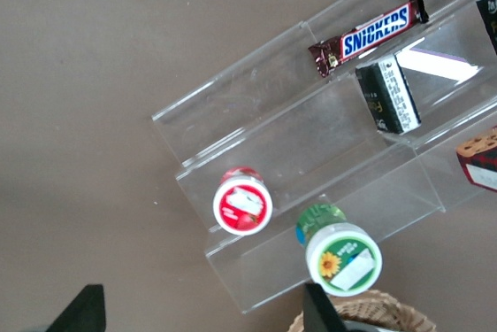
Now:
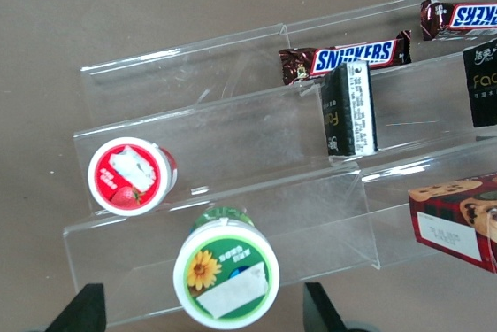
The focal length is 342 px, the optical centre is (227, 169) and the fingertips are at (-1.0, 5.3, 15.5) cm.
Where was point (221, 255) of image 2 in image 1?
[338, 251]
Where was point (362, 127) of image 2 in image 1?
[403, 109]
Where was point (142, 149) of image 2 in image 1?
[246, 185]
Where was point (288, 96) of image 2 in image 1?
[330, 90]
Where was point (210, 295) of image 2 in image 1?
[338, 278]
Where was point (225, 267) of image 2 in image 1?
[343, 258]
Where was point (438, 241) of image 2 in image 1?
[488, 184]
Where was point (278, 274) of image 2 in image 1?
[378, 251]
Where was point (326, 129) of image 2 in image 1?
[372, 112]
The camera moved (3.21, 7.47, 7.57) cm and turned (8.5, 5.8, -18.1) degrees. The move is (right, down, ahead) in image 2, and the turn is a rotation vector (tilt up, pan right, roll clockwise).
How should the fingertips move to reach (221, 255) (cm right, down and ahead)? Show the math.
In image 1: (338, 251)
Lens distortion: small
Without the rotation = (338, 251) rotated by (-8.5, -5.8, 18.1) degrees = (267, 330)
Parallax in y = 330 - 255 = 75 px
Pixels from centre = 330 - 169 = 161 px
Depth = (focal length * move down - pixels from centre * move ahead) / parallax = (342 * 7.47 - 161 * 7.57) / 75 = (2554.74 - 1218.77) / 75 = 1335.97 / 75 = 17.8 cm
Right of the camera = (x - centre x) * depth / focal length = (221 - 227) * 17.8 / 342 = -0.3 cm
Down from the camera = (y - centre y) * depth / focal length = (255 - 169) * 17.8 / 342 = 4.5 cm
From the fingertips = (right, down, depth) - fingertips = (-0.3, 4.5, 17.8) - (-1.0, 5.3, 15.5) = (0.7, -0.8, 2.3) cm
Between the fingers? no
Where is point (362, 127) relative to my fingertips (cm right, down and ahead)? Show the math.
In image 1: (403, 109)
Lens distortion: small
Without the rotation = (403, 109) rotated by (-8.5, -5.8, 18.1) degrees = (363, 210)
Parallax in y = 210 - 127 = 83 px
Pixels from centre = 210 - 169 = 41 px
Depth = (focal length * move down - pixels from centre * move ahead) / parallax = (342 * 7.47 - 41 * 7.57) / 83 = (2554.74 - 310.37) / 83 = 2244.37 / 83 = 27.0 cm
Right of the camera = (x - centre x) * depth / focal length = (362 - 227) * 27.0 / 342 = 10.7 cm
Down from the camera = (y - centre y) * depth / focal length = (127 - 169) * 27.0 / 342 = -3.3 cm
From the fingertips = (right, down, depth) - fingertips = (10.7, -3.3, 27.0) - (-1.0, 5.3, 15.5) = (11.7, -8.6, 11.5) cm
Between the fingers? no
